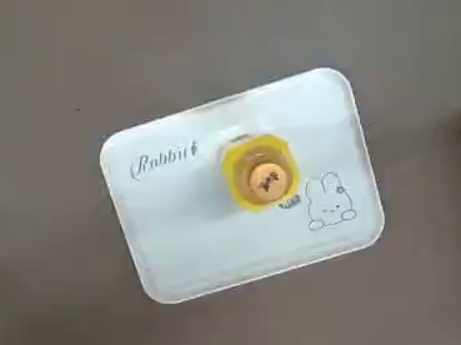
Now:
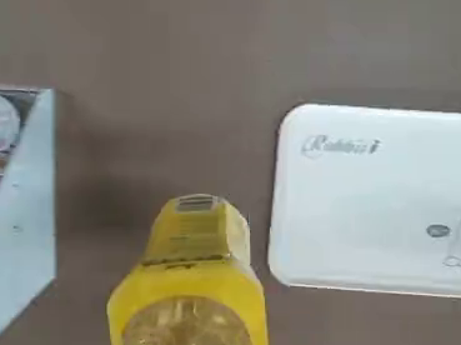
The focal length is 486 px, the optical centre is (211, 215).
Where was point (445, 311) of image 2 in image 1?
[333, 273]
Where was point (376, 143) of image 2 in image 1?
[194, 143]
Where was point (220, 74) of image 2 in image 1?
[31, 137]
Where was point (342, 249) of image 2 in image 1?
[209, 251]
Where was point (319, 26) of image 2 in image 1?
[97, 63]
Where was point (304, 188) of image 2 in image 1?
[148, 209]
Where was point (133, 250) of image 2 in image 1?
[23, 324]
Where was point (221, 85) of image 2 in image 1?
[36, 147]
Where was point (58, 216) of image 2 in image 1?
out of view
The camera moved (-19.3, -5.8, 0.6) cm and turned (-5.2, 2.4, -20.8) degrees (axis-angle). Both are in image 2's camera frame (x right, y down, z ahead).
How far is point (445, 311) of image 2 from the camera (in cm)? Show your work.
Match in image 1: (333, 273)
Lens distortion: small
With the camera's turn undone = (333, 273) rotated by (5.2, -2.4, 20.8) degrees = (291, 264)
Shift in x = 291 − 445 = -154 px
Pixels from centre = 291 − 211 = 80 px
Depth = (focal length × move right − pixels from centre × move ahead) ÷ shift = (486 × (-19.3) − 80 × 0.6) ÷ (-154) = (-9379.8 − 48) ÷ (-154) = -9427.8 ÷ (-154) = 61.2 cm
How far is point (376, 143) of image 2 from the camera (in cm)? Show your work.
Match in image 1: (194, 143)
Lens distortion: small
With the camera's turn undone = (194, 143) rotated by (5.2, -2.4, 20.8) degrees = (209, 93)
Shift in x = 209 − 376 = -167 px
Pixels from centre = 209 − 211 = -2 px
Depth = (focal length × move right − pixels from centre × move ahead) ÷ shift = (486 × (-19.3) − (-2) × 0.6) ÷ (-167) = (-9379.8 − (-1.2)) ÷ (-167) = -9378.6 ÷ (-167) = 56.2 cm
